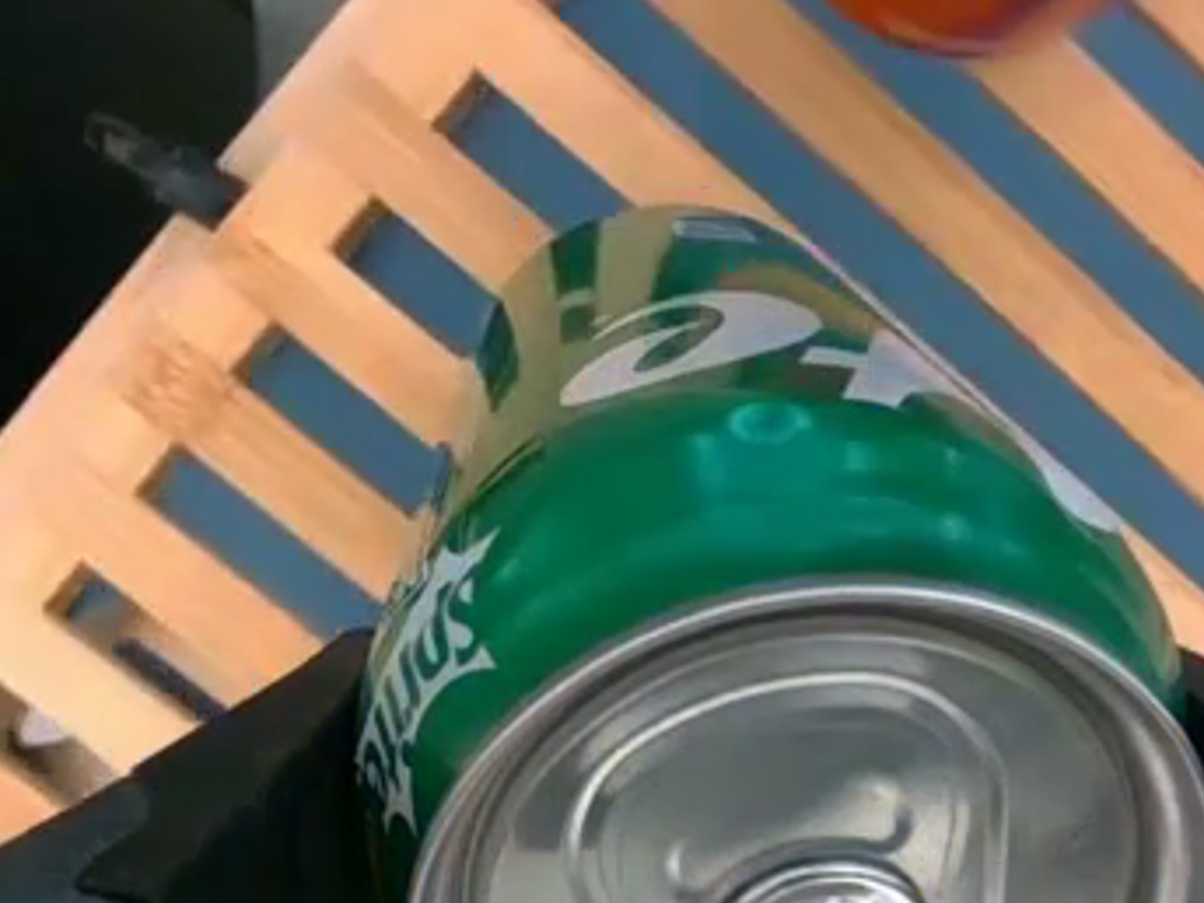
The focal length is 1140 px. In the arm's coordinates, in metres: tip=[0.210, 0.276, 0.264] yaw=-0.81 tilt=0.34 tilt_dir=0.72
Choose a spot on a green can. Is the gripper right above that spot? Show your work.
Green can: pixel (785, 726)
Spot straight below the gripper: (759, 692)
Error right in the image ≈ -0.002 m
Error up in the image ≈ 0.003 m
Image right, in the arm's axes = (cos(yaw), sin(yaw)) = (cos(-0.81), sin(-0.81)) = (0.689, -0.724)
Image up, in the arm's axes = (-sin(yaw), cos(yaw)) = (0.724, 0.689)
Move = error right * image right + error up * image up = -0.002 * (0.689, -0.724) + 0.003 * (0.724, 0.689) = (0.001, 0.004) m
Target = tip + move = (0.210, 0.276) + (0.001, 0.004) = (0.211, 0.280) m
Length of the move = sqrt(0.001^2 + 0.004^2) = 0.004 m
Lined up (within 0.02 m)? 0.004 < 0.02, so yes
